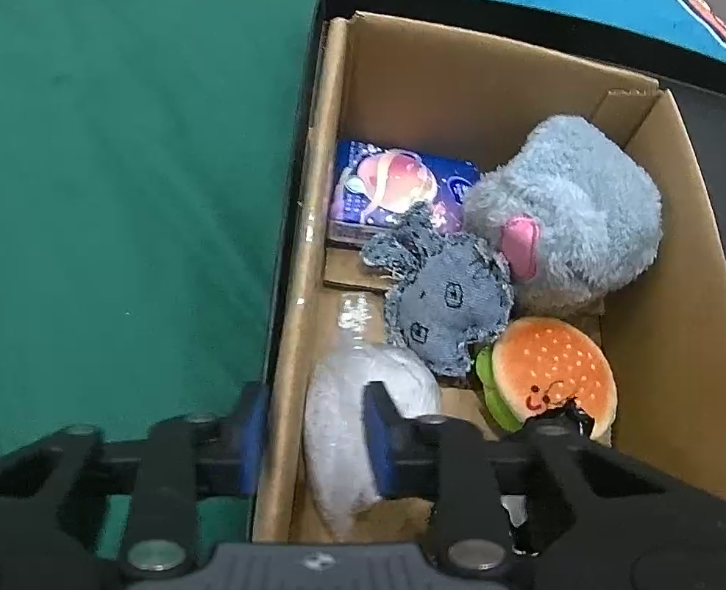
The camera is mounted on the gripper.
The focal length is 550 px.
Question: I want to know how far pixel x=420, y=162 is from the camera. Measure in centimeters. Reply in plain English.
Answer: Along the camera's viewing axis, pixel x=420, y=162 is 25.4 centimeters out.

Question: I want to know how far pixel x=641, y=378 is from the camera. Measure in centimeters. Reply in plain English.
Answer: Along the camera's viewing axis, pixel x=641, y=378 is 21.5 centimeters out.

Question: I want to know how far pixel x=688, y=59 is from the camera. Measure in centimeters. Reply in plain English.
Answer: Along the camera's viewing axis, pixel x=688, y=59 is 33.9 centimeters out.

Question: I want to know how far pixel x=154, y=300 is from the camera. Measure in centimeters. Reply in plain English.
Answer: Along the camera's viewing axis, pixel x=154, y=300 is 24.8 centimeters out.

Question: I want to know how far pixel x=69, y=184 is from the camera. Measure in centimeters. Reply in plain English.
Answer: Along the camera's viewing axis, pixel x=69, y=184 is 27.1 centimeters out.

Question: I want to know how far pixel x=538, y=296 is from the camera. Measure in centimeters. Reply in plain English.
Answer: Along the camera's viewing axis, pixel x=538, y=296 is 20.0 centimeters out.

